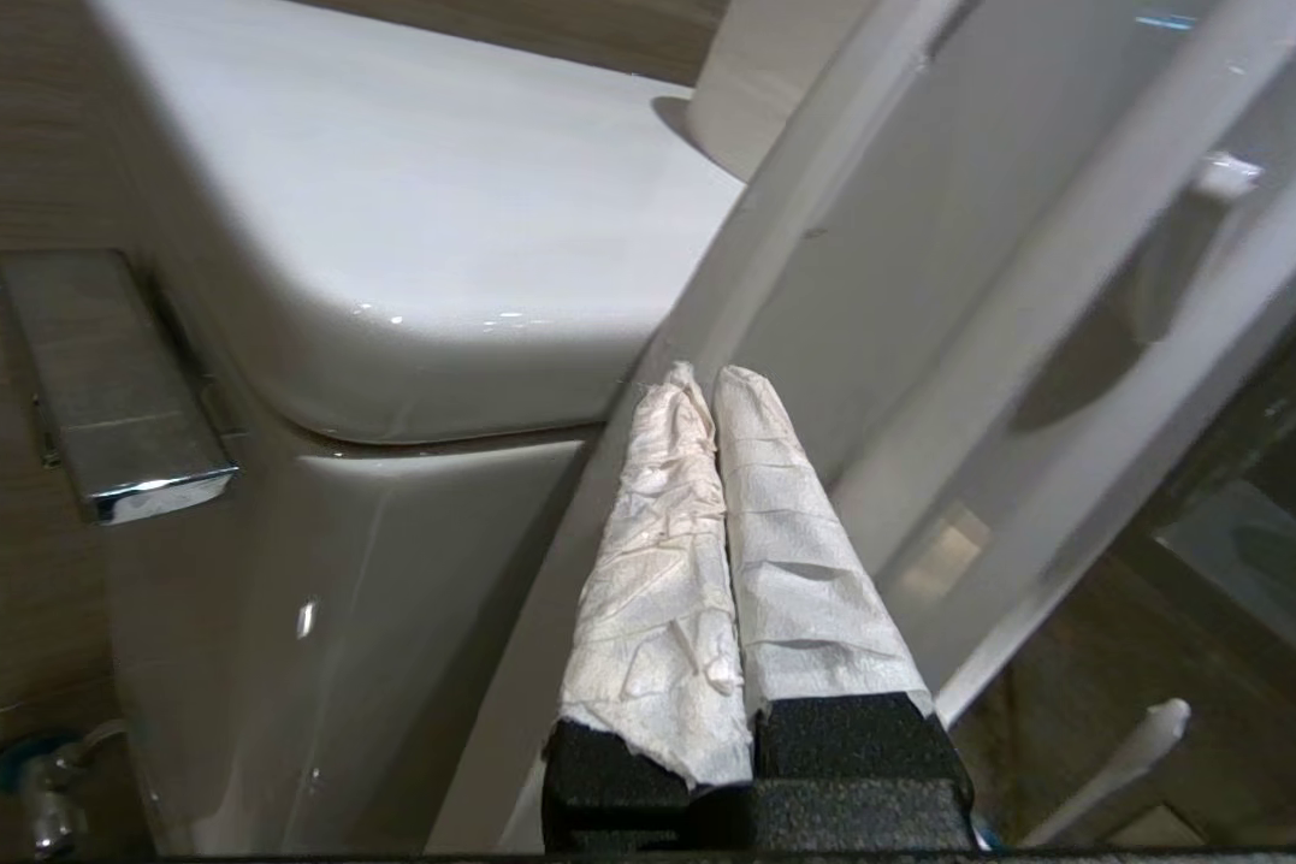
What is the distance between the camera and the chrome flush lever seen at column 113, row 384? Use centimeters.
15.3 cm
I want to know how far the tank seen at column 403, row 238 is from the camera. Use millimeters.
153 mm
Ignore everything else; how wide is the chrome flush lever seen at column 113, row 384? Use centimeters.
2.9 cm
